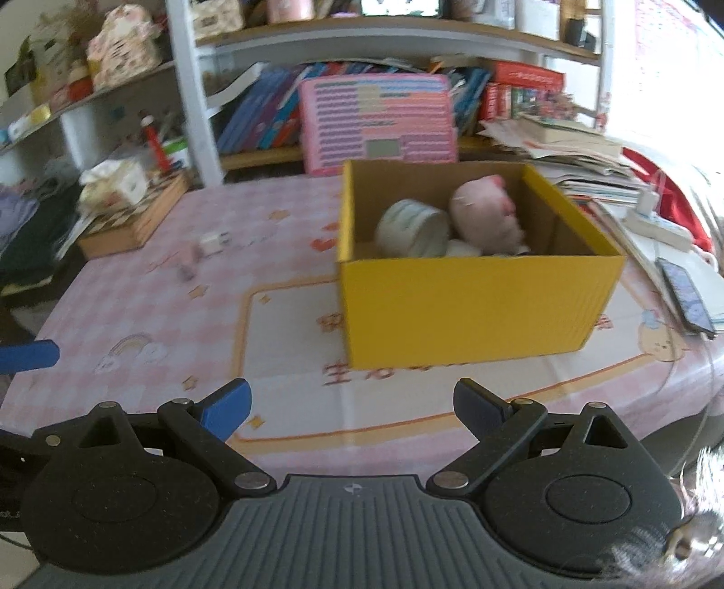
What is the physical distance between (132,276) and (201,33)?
49.3 cm

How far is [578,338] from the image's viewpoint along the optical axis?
10.85 inches

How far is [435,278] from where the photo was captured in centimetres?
22.7

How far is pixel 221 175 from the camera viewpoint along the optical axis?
684mm

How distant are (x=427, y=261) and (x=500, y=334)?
0.106 meters

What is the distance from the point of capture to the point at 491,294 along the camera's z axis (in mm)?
236

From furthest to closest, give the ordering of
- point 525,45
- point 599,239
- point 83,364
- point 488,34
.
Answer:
1. point 525,45
2. point 488,34
3. point 83,364
4. point 599,239

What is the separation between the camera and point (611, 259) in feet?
0.696

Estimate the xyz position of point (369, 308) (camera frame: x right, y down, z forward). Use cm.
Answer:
(1.3, 0.5, 24.6)

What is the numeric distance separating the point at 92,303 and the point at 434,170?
1.694 ft

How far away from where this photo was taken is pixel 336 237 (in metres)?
0.471

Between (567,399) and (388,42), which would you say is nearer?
(567,399)

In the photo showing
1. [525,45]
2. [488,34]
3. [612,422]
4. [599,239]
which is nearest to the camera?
[612,422]

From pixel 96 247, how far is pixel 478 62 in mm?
975

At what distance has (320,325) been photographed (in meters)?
0.344

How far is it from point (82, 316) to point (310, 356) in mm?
360

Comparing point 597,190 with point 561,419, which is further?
point 597,190

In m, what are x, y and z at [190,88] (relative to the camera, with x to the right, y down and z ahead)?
(-0.321, -0.427, 0.522)

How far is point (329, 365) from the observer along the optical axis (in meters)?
0.306

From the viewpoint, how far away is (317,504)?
47 millimetres

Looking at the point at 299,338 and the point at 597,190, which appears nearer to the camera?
the point at 299,338

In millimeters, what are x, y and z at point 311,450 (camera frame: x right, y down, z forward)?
(-30, 115, 243)

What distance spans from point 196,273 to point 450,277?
1.144 feet
